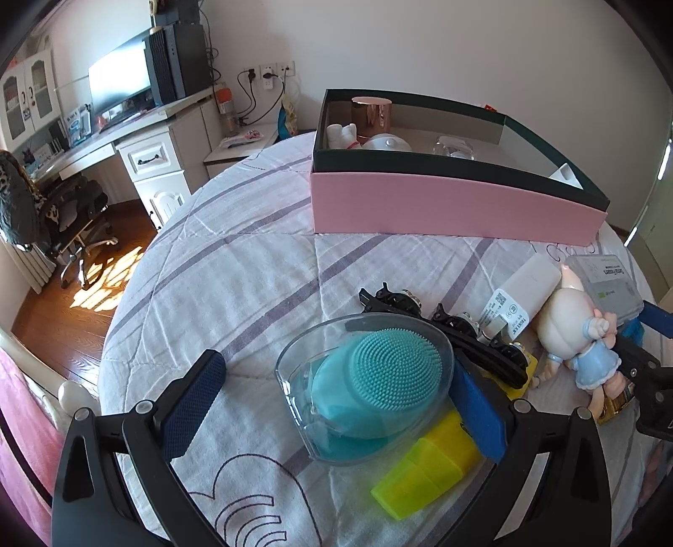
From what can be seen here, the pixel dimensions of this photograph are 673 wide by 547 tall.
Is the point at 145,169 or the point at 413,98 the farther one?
the point at 145,169

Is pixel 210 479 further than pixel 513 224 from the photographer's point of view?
No

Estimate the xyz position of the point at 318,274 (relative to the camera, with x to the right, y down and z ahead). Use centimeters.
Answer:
(-0.7, -0.2, 15.0)

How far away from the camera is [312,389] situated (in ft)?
0.28

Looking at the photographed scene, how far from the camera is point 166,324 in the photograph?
125 mm

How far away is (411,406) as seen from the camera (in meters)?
0.07

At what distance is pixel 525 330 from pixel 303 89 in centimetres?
136.2

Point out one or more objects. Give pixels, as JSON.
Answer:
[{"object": "wooden floor", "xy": [105, 286]}, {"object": "clear case", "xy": [364, 389]}]

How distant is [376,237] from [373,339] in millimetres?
97

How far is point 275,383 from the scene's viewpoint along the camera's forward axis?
10.8 centimetres

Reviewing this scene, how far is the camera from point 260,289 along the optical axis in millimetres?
142

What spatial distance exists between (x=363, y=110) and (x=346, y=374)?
26.9 cm

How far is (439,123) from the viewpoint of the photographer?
306 mm

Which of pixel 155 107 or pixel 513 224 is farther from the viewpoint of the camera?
pixel 155 107

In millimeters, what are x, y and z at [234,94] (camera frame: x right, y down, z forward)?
(-495, -939, 1021)

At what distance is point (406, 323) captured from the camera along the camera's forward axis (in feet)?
0.35

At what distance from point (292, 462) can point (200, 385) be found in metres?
0.05

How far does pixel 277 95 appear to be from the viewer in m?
1.05
